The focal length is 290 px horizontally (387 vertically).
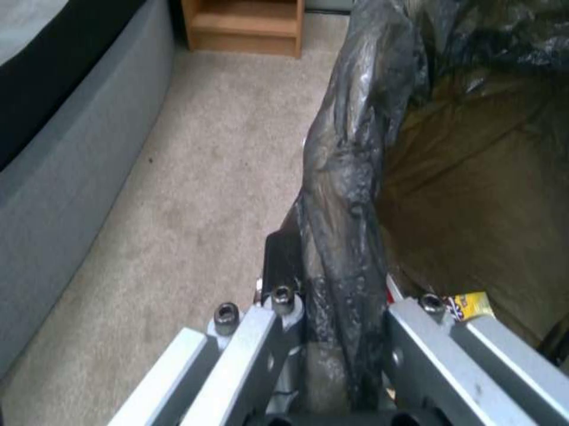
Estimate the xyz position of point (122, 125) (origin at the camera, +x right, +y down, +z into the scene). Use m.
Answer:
(-0.410, -0.166, 0.731)

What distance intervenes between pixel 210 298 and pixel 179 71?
0.708 meters

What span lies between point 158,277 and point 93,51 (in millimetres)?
405

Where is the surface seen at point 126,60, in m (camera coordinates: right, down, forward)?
(-0.402, -0.292, 0.733)

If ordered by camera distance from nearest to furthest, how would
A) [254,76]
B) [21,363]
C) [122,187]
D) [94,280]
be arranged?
[21,363], [94,280], [122,187], [254,76]

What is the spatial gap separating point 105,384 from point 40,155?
32.8 centimetres

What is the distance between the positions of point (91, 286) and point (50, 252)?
9.1 cm

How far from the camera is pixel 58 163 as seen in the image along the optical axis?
0.548m

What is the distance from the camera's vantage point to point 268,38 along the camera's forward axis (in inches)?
43.57

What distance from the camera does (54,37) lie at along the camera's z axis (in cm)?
53.6

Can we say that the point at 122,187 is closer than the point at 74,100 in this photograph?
No

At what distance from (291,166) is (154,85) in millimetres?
462

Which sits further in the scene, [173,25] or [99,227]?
[173,25]

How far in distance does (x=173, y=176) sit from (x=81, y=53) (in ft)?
0.916

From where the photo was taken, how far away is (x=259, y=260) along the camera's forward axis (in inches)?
25.39

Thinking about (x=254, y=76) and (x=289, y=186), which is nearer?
(x=289, y=186)

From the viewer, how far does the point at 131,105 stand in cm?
76.1

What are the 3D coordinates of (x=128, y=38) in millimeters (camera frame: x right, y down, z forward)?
(-407, -341, 749)

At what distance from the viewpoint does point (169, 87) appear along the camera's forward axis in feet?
3.210

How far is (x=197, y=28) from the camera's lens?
3.580 feet

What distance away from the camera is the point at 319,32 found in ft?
4.054

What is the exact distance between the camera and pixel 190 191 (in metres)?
0.750

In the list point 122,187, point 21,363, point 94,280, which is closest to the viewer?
point 21,363
